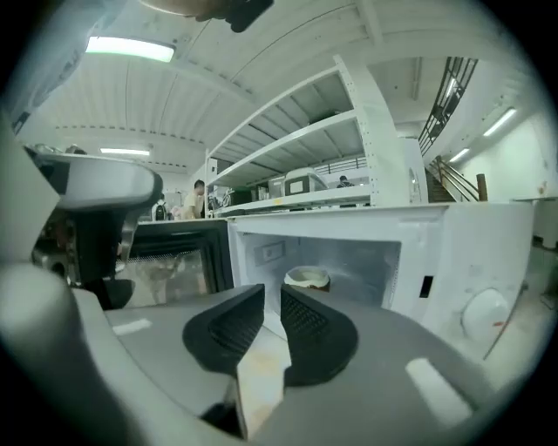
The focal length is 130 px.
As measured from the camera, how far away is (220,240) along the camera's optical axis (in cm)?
26.5

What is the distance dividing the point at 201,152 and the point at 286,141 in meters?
3.40

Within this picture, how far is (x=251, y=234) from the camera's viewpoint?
0.31 m

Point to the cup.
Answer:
(305, 280)

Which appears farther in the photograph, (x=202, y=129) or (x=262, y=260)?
(x=202, y=129)

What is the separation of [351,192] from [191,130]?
3247 mm

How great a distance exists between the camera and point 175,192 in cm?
346.8

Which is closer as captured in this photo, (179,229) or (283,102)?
(179,229)

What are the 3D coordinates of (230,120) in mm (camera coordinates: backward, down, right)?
(-2131, -1951, -925)

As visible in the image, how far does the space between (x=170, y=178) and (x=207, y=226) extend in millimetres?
5013

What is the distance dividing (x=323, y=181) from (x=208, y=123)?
2638 millimetres

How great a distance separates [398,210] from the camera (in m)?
0.09

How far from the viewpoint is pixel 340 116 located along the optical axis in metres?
0.56

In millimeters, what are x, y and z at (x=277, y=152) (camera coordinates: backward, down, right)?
(-977, -543, -2)

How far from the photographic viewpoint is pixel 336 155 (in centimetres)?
107.0

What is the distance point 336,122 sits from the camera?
0.58 metres

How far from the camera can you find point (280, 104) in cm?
86.8

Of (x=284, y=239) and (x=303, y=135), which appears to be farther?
(x=303, y=135)

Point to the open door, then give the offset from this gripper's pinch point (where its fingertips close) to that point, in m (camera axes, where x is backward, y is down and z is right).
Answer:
(174, 253), offset (-0.106, 0.011, -0.193)

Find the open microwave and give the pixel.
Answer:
(452, 253)
